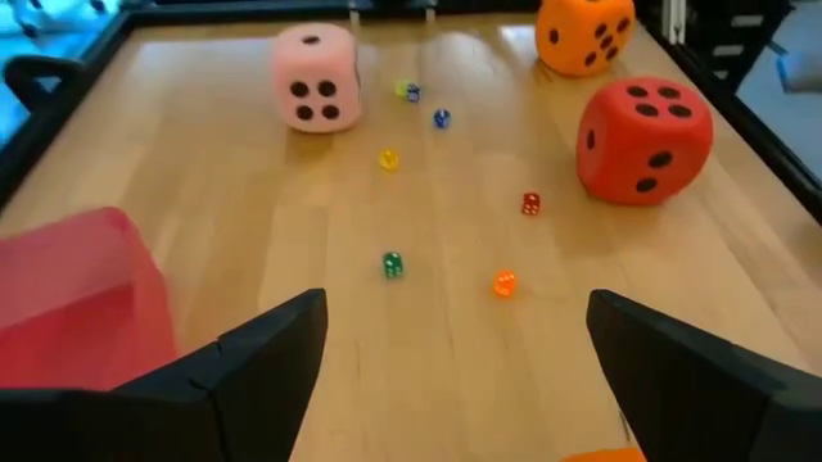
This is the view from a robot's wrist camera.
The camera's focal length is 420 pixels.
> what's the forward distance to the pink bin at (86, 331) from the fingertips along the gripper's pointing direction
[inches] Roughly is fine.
Roughly 7 in ahead of the tips.
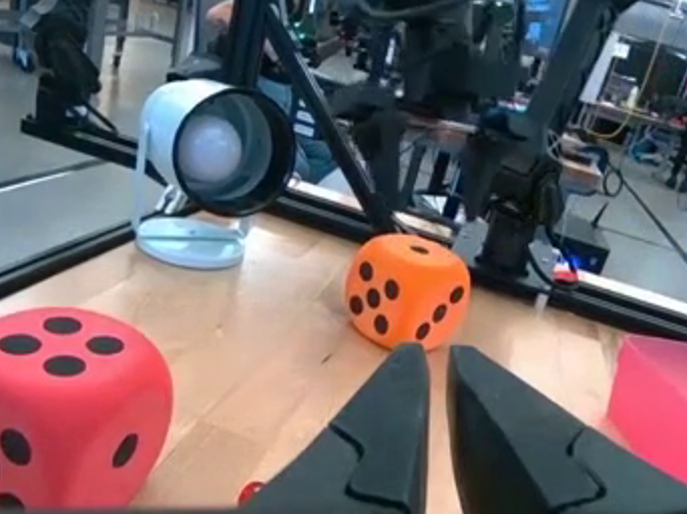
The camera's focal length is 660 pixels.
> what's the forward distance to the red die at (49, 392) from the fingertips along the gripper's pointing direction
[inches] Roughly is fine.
Roughly 5 in ahead of the tips.
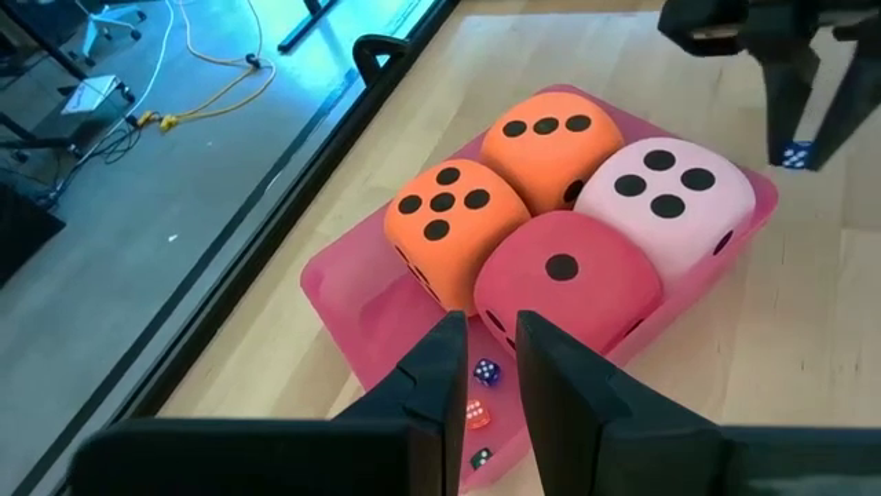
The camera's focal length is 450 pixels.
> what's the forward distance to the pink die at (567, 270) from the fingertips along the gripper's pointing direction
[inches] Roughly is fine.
Roughly 5 in ahead of the tips.
